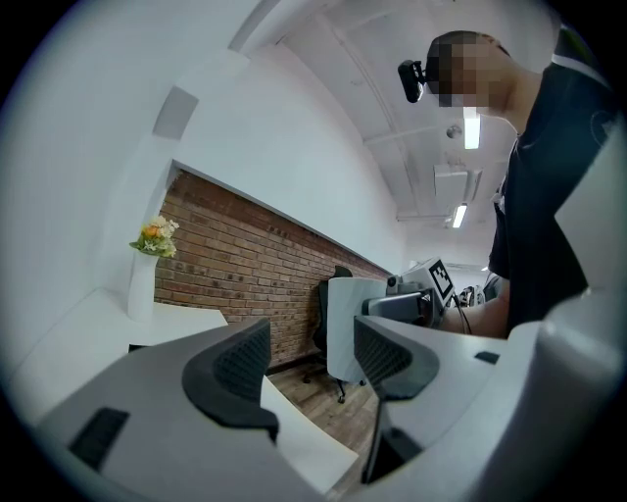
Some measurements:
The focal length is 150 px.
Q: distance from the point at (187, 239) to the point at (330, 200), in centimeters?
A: roughly 118.9 centimeters
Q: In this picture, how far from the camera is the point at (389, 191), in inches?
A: That's 112.7 inches.
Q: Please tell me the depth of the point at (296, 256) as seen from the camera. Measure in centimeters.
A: That's 128.4 centimeters.
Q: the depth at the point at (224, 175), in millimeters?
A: It's about 687 millimeters away.
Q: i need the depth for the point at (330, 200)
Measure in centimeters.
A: Roughly 137.4 centimeters.
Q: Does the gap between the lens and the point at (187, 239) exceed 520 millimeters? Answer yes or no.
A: Yes.
